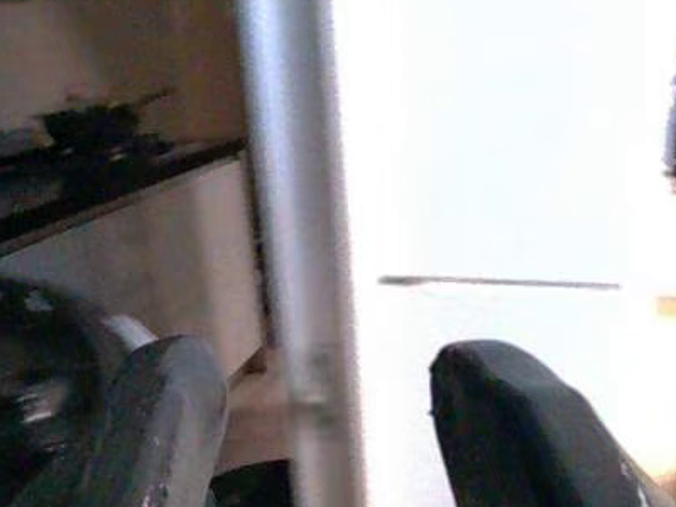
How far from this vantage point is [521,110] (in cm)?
32.2

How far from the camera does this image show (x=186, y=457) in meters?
0.072

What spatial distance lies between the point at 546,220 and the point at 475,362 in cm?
25.9

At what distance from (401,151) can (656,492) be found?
28.1 centimetres

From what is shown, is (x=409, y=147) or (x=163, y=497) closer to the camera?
(x=163, y=497)

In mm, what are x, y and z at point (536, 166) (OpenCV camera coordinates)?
(90, -39, 329)

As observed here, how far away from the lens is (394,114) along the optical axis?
33.2 centimetres

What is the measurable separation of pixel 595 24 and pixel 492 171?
0.074 meters

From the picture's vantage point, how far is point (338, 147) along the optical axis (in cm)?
34.0

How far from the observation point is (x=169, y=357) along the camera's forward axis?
83 mm

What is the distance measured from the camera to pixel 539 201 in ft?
1.094

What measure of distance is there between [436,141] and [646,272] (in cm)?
11.6

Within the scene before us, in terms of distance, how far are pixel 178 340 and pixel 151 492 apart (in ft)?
0.101

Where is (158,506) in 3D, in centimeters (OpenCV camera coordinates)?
(-1.7, 2.4, 6.1)

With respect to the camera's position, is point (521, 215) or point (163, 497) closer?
point (163, 497)

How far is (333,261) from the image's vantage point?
369 mm

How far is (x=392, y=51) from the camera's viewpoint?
32.3 centimetres

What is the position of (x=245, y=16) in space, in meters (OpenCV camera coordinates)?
(-0.047, -0.120, 0.352)

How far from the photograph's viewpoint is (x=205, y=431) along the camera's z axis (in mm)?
81

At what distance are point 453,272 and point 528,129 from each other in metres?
0.078
